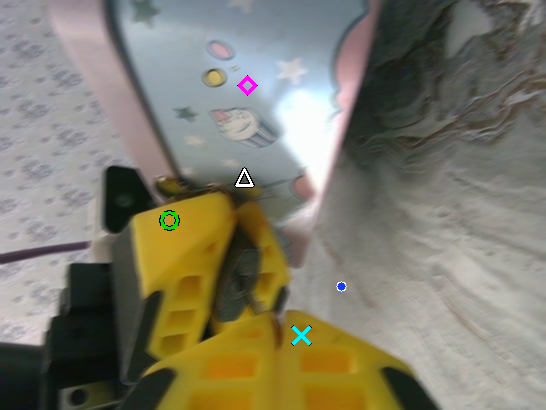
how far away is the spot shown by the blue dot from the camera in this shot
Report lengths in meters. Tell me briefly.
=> The depth is 0.274 meters.
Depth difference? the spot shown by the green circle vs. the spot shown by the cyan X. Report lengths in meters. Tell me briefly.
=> The spot shown by the green circle is 0.038 meters farther back.
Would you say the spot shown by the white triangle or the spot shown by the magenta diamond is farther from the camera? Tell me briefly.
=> That would be the spot shown by the white triangle.
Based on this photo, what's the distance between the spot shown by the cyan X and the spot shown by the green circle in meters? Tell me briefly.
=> Somewhere around 0.062 meters.
